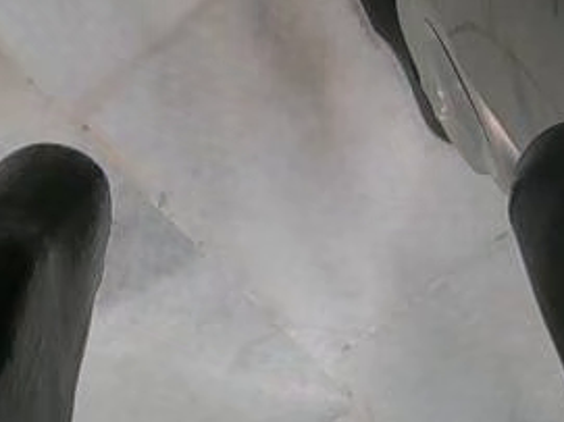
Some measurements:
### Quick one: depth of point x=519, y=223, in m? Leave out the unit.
0.099

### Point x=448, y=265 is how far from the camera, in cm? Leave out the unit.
63.6

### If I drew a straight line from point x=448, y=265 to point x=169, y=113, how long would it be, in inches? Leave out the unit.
9.2

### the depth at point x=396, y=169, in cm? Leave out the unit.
61.2

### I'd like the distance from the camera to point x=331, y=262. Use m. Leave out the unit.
0.633

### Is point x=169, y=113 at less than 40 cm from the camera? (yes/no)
no

